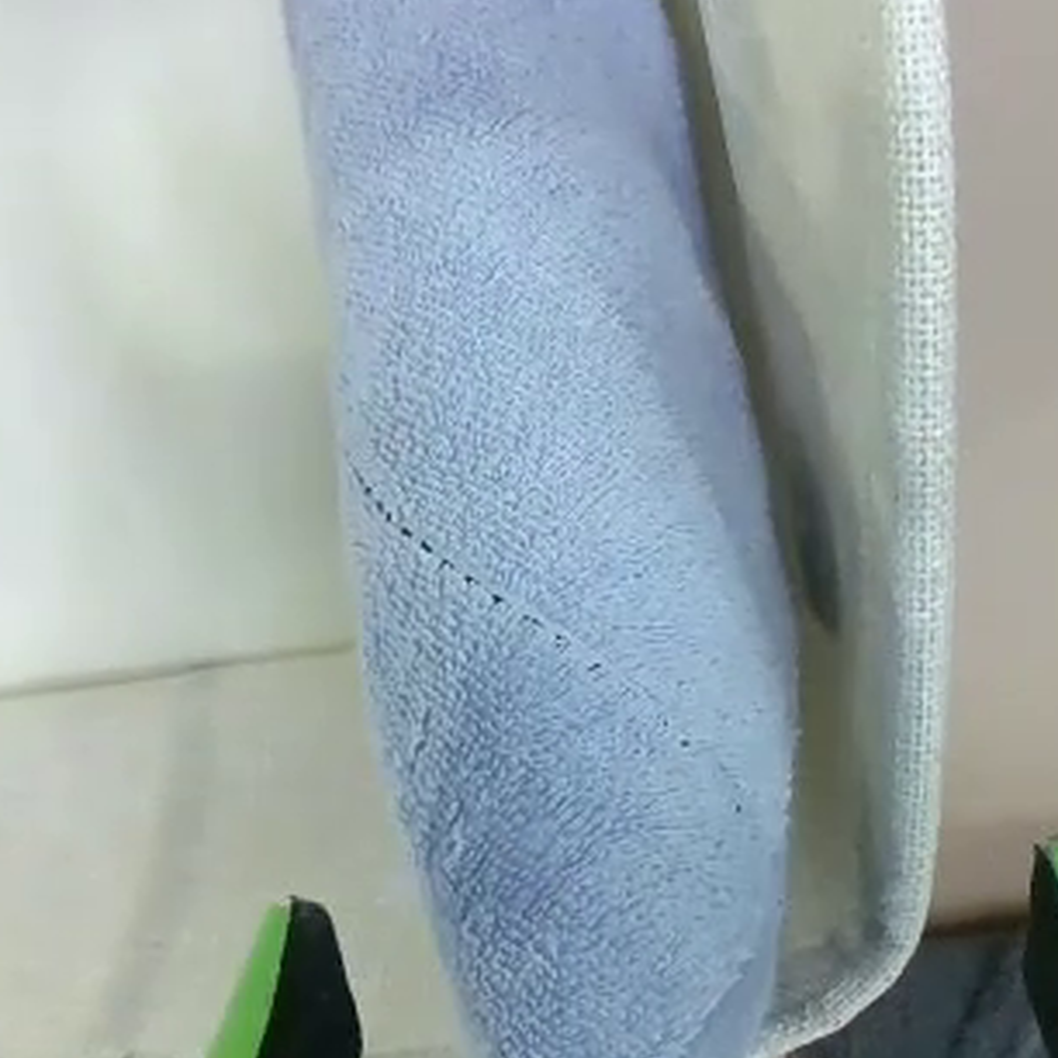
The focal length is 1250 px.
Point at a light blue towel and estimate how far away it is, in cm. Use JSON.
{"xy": [551, 475], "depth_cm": 16.6}
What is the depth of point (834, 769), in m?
0.196
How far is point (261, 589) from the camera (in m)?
0.303
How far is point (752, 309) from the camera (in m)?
0.205
